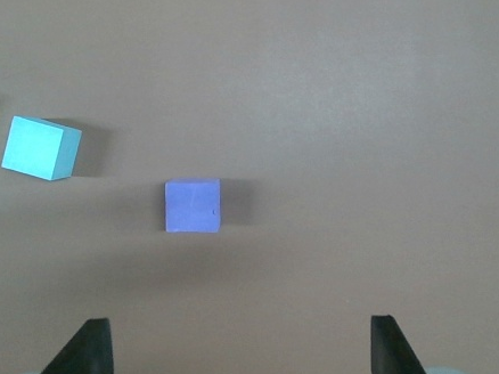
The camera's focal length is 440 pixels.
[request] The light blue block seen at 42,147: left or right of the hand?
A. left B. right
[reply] A
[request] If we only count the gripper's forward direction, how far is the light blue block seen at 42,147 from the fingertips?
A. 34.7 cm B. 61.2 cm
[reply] A
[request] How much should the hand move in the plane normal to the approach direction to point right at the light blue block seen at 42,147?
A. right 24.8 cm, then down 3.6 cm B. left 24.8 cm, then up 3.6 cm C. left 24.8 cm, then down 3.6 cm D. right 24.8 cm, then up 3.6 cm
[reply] B
